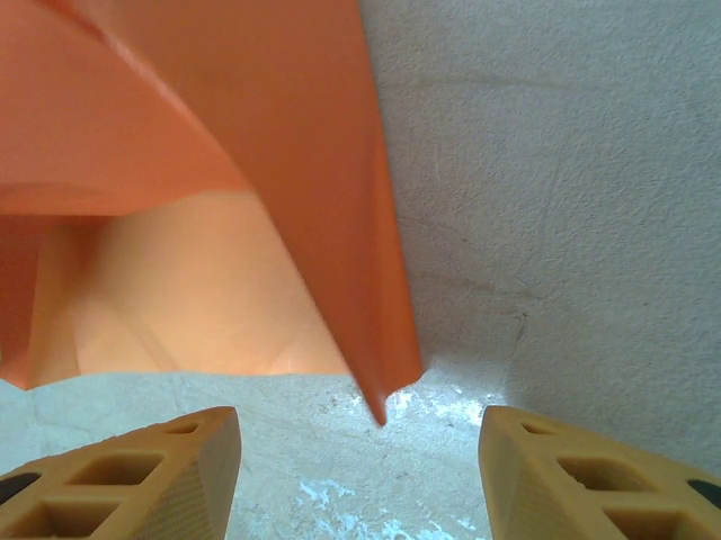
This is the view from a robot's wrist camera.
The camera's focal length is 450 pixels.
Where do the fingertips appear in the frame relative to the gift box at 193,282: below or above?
The fingertips appear below the gift box at 193,282 in the frame.
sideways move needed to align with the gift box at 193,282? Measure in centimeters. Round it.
For the gift box at 193,282: 5 centimeters left.
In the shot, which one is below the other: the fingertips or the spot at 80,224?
In the shot, the fingertips are below the spot at 80,224.
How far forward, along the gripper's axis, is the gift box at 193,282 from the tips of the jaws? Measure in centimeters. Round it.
6 centimeters in the pointing direction.
